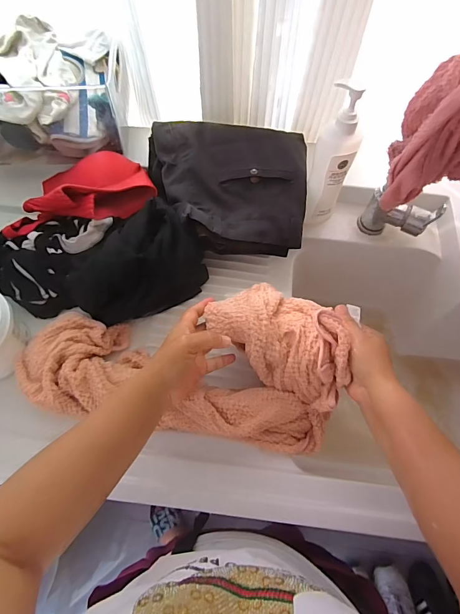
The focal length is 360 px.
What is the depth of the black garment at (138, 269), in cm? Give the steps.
Opposite edges: (82, 310), (195, 231)
Real size ≈ 20.7 cm
Size in the image = √((195 - 82)² + (310 - 231)²) = 138 px
Distance from the camera = focal length · real size / size in the image = 360 · 20.7 / 138 = 54.0 cm
